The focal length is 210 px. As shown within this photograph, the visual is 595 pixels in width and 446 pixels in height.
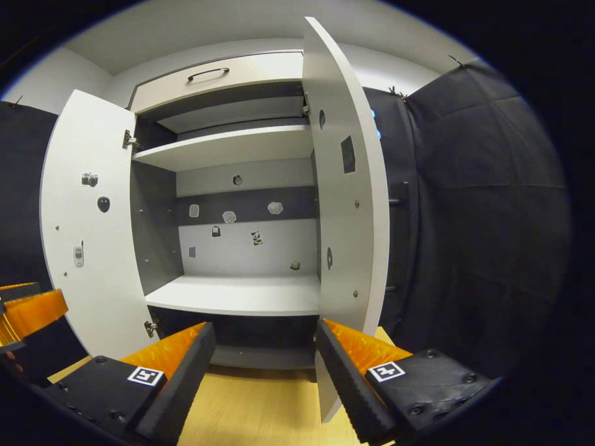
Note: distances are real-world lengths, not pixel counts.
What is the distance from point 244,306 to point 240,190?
16.58 inches

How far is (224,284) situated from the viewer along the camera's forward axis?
0.579 meters

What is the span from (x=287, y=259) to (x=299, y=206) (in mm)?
205

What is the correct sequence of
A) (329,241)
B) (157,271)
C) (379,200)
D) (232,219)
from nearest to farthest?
(379,200) → (329,241) → (157,271) → (232,219)

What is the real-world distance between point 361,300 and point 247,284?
1.575 feet

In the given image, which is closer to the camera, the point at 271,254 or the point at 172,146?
the point at 172,146

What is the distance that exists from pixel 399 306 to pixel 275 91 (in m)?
1.221

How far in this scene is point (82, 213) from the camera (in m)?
0.240

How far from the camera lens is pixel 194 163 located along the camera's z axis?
0.587 meters

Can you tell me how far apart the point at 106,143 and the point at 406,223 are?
3.877 feet

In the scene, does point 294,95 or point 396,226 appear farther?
point 396,226

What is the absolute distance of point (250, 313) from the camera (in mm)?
420

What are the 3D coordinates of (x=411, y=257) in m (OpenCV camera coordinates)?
(0.599, 0.190, 0.954)

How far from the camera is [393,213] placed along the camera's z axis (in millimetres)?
934

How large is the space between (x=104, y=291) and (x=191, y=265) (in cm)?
40.9

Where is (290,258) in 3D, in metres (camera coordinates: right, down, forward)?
(-0.023, 0.133, 0.689)

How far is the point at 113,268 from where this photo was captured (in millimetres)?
320

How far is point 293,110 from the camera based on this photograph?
1.901ft

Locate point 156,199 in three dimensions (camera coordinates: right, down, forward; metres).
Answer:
(-0.429, -0.088, 0.533)

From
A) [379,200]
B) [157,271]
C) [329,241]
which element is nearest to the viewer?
[379,200]

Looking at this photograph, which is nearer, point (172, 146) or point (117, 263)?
point (117, 263)

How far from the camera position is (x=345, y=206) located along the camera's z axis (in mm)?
231

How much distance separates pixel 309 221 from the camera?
2.231 ft
